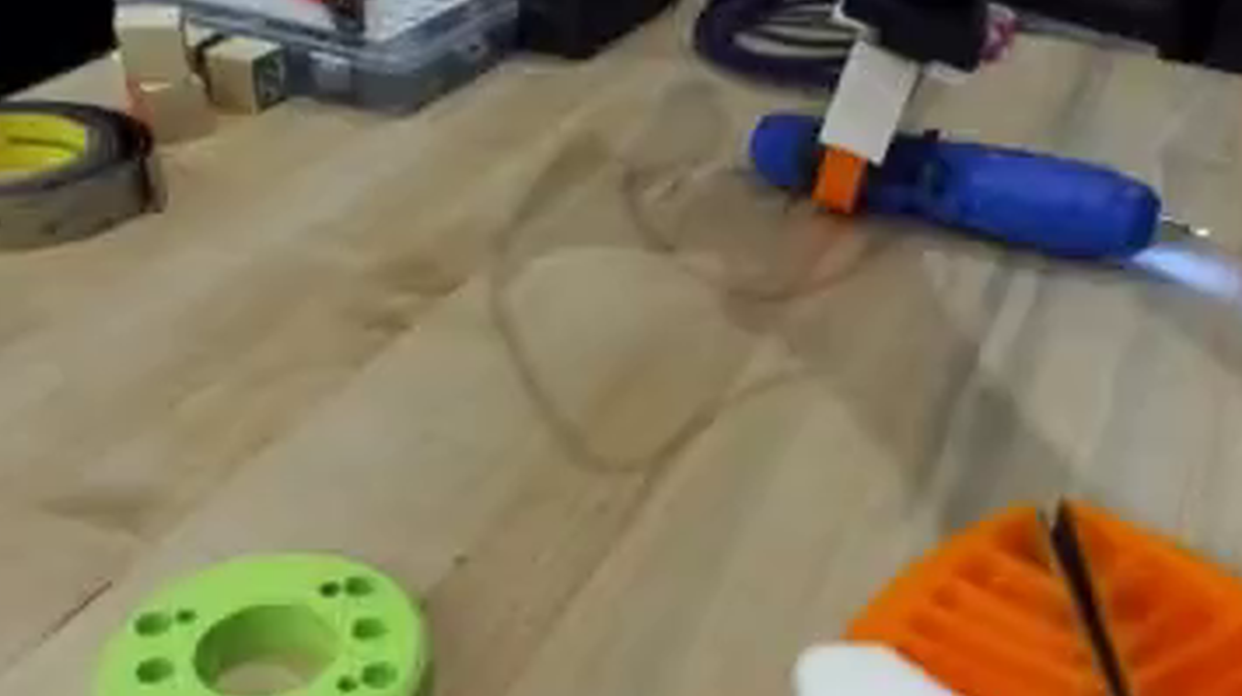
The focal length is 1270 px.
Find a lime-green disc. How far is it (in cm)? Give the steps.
Position in the image: (260, 676)
Edges: (96, 685), (425, 685)
Apparent span = 425 - 96 = 329 px
True span ≈ 8.7 cm
Distance = focal length · true span / apparent span = 1270 · 8.7 / 329 = 33.6 cm
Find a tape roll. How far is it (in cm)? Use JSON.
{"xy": [5, 176], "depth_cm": 58.1}
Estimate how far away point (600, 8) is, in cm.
79.4
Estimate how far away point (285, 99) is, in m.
0.712
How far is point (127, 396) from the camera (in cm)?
48.1
